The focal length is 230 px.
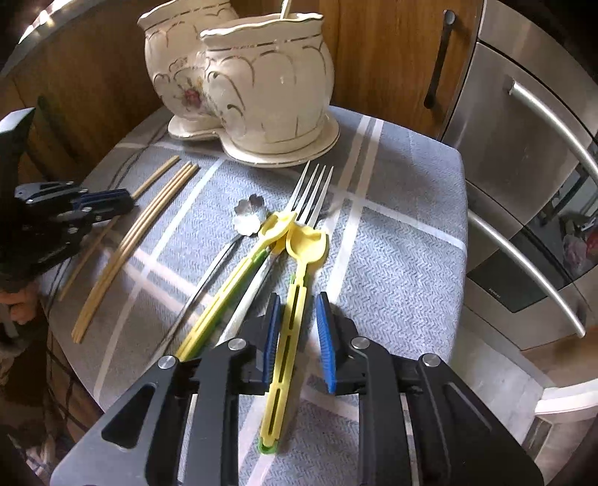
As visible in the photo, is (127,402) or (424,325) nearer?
(127,402)

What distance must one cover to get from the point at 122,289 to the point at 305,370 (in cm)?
14.4

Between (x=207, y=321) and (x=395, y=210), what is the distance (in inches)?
5.82

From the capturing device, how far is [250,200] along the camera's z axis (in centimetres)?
15.8

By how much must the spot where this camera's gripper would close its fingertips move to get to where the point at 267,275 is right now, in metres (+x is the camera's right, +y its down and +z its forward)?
(-0.019, -0.018, 0.011)

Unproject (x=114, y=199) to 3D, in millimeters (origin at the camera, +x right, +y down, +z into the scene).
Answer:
(-158, -41, 152)

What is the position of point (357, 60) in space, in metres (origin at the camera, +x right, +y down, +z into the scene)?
(0.090, -0.273, 0.248)

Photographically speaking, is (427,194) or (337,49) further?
(337,49)

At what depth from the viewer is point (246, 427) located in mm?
96

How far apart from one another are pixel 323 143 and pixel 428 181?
0.323 feet

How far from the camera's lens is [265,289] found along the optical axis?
0.136m

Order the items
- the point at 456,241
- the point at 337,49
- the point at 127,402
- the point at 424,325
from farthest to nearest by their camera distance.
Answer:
the point at 337,49 → the point at 456,241 → the point at 424,325 → the point at 127,402

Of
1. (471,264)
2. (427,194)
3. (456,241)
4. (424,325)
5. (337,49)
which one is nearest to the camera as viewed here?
(424,325)

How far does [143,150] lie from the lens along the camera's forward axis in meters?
0.217

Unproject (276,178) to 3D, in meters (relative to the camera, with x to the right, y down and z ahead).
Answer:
(-0.016, -0.053, 0.179)

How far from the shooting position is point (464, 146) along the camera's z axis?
0.245 metres

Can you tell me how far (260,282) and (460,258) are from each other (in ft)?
0.468

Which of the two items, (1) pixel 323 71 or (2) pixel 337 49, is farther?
(2) pixel 337 49

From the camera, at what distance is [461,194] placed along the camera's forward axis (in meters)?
0.166

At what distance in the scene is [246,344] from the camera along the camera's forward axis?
78 mm

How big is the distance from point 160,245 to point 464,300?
2.118 feet

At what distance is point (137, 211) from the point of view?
0.172 m

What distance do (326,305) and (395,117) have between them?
0.320 metres

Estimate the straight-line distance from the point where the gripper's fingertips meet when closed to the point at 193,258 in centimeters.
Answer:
8.0

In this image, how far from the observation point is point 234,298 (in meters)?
0.134

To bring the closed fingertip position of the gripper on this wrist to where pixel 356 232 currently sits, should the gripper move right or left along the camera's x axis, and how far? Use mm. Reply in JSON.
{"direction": "right", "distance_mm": 40}

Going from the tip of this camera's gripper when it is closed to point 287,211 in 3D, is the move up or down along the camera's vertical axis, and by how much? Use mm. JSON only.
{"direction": "up", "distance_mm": 60}
